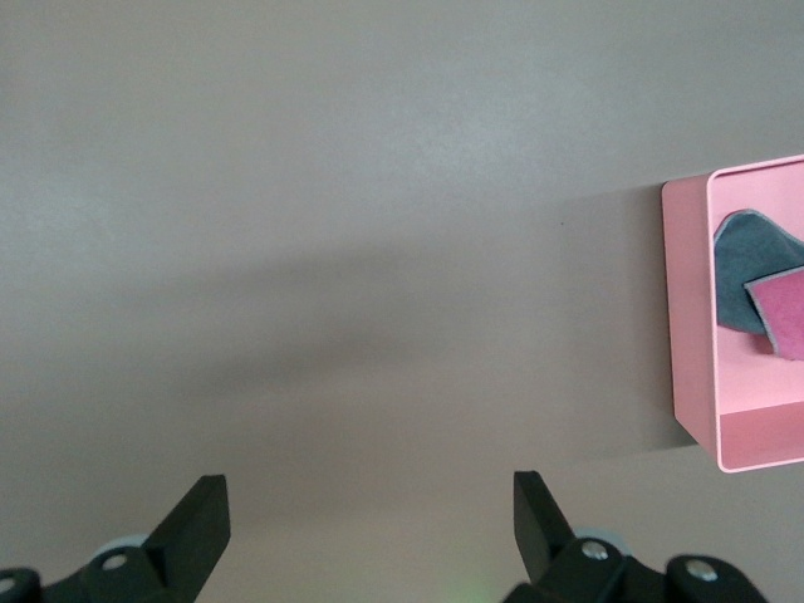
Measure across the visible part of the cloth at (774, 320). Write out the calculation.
Physical span: about 8.8 cm
Opposite edges: (774, 274), (774, 351)
Span in the image = 351 - 274 = 77 px
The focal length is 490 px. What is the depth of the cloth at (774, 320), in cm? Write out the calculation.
Distance from the camera = focal length * physical span / span in the image = 490 * 8.8 / 77 = 56.0 cm
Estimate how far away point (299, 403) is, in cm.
60.3
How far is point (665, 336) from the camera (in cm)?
58.7
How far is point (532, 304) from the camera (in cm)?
57.7
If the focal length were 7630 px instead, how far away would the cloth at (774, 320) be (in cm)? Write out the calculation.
Distance from the camera = focal length * physical span / span in the image = 7630 * 8.8 / 77 = 872.0 cm
